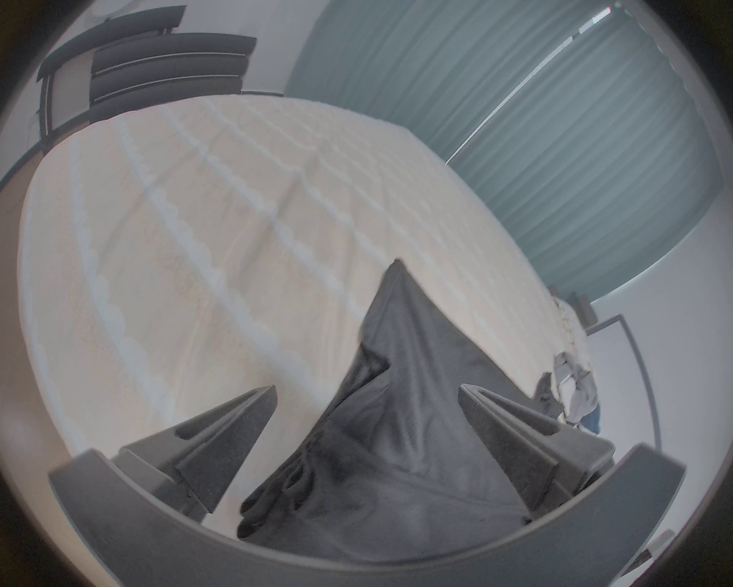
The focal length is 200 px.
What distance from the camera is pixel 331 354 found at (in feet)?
0.48

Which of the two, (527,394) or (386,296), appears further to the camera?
(527,394)

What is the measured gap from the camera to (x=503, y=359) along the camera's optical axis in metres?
0.28

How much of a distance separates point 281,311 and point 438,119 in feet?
5.32

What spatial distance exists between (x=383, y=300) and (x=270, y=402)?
0.13 meters

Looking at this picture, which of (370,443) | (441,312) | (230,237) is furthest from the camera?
(441,312)

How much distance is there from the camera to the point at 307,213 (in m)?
0.20

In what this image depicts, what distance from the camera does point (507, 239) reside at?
0.84 metres

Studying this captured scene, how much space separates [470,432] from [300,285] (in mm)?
223

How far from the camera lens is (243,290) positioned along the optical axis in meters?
0.13

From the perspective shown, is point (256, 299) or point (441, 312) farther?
point (441, 312)

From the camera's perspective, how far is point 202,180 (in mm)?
145

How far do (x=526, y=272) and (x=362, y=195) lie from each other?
879 mm

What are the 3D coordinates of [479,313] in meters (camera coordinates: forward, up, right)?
(0.301, -0.032, 0.189)

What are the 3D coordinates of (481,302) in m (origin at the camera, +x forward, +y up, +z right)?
(0.323, -0.016, 0.207)

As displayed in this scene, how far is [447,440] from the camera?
147 mm

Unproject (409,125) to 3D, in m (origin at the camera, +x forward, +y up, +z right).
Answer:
(1.167, 1.236, 0.320)

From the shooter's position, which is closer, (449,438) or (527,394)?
(449,438)

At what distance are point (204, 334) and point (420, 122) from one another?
168.6cm

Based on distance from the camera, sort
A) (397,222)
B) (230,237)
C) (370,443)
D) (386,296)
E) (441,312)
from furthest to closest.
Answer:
(397,222) > (441,312) > (386,296) > (230,237) > (370,443)

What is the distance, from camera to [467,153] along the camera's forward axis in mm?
1099

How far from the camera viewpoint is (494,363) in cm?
24.6

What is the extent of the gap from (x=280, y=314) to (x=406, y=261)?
0.17 metres
